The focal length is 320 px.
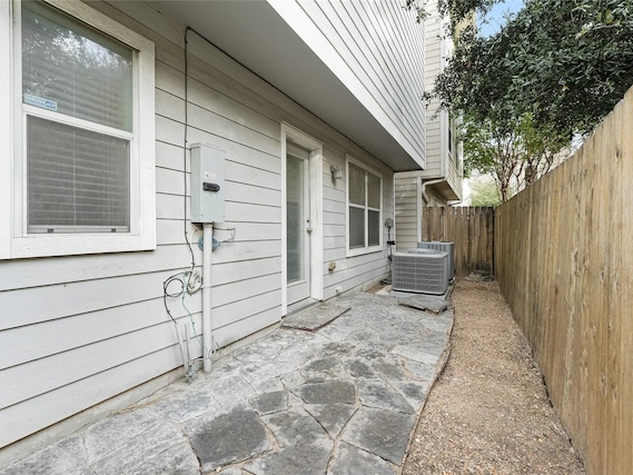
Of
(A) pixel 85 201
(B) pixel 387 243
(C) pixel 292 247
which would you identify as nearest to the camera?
(A) pixel 85 201

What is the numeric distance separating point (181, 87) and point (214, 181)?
0.73 metres

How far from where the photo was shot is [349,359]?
2645 mm

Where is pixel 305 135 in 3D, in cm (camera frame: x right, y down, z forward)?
(-13, -127, 398)

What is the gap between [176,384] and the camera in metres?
2.32

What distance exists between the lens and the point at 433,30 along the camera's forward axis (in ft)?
27.0

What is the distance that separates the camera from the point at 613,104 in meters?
2.72

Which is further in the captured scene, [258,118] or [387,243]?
[387,243]

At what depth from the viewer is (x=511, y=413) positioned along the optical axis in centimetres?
198

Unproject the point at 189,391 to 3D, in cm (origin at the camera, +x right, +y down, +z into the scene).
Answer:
(-86, 104, 221)

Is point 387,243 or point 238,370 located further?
point 387,243

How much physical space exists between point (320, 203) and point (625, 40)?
3.21 m

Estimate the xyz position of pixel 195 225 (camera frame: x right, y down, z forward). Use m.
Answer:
(-0.93, -0.10, 2.51)

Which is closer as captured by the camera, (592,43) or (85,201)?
(85,201)

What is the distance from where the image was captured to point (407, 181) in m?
8.11

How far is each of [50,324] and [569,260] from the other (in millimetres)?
2942

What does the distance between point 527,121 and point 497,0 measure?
11.3ft

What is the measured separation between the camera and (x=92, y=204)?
1952 millimetres

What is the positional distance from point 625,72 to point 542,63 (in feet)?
1.97

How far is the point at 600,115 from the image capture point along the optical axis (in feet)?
9.67

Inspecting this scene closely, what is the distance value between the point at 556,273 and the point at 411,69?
5.20 metres

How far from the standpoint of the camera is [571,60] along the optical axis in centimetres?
251

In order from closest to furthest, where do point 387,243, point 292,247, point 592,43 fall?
point 592,43
point 292,247
point 387,243
